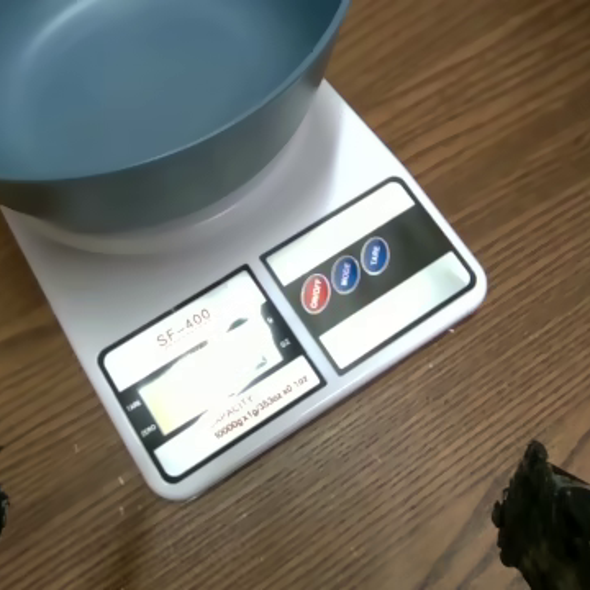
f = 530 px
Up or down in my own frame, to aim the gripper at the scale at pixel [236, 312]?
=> Go down.
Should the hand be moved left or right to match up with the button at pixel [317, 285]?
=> Right, judging by the image.
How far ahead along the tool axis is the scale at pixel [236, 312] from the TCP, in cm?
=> Still 11.0 centimetres.
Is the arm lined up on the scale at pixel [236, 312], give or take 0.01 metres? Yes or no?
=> no
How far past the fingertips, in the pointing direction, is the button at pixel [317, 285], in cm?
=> I'd say 11.7 centimetres.
